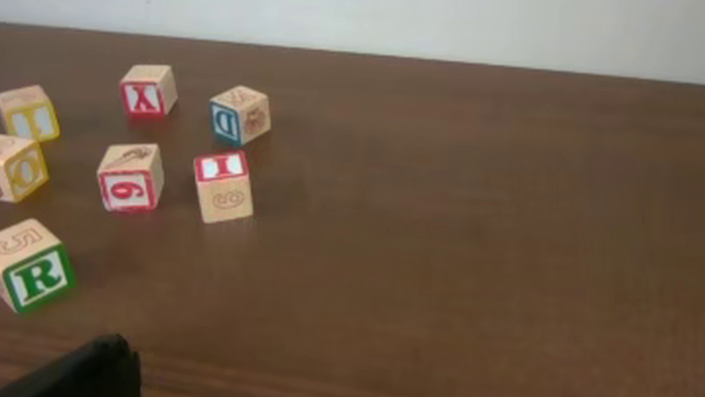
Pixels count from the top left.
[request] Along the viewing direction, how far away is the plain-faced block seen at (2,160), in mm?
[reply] About 385 mm
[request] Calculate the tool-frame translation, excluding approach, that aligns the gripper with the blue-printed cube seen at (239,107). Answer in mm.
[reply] Left by 149 mm, then down by 103 mm
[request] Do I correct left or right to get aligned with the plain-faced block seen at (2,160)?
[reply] Left
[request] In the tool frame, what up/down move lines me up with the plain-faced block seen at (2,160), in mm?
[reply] Down by 102 mm
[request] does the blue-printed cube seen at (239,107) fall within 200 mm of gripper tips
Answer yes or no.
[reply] No
